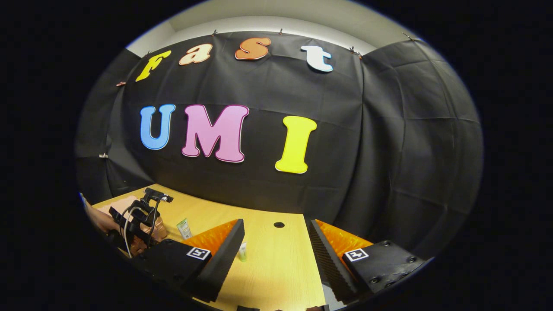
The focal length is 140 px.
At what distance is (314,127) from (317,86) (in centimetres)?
25.4

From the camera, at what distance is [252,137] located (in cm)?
61.9

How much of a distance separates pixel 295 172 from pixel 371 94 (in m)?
0.686

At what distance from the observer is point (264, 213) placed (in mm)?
699

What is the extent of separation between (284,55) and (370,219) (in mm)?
1104

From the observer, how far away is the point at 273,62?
0.551m

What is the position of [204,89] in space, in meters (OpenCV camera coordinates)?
(-0.372, -0.406, 0.551)

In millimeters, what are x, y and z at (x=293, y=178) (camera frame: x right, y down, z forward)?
(81, 106, 678)

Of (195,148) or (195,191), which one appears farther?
(195,191)

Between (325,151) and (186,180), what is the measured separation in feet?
2.575

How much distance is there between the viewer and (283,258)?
0.373 m

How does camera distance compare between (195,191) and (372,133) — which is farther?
(195,191)

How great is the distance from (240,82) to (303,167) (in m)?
0.577

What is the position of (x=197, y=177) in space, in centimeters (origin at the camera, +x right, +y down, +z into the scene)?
(-43.8, 11.4, 65.7)

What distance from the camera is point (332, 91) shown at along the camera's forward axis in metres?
0.601

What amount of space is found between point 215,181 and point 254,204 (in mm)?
250

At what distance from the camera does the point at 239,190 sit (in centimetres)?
68.2

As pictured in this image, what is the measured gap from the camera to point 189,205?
0.615 m

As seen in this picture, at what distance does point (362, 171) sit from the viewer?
0.641 meters

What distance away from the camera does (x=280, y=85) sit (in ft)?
1.906
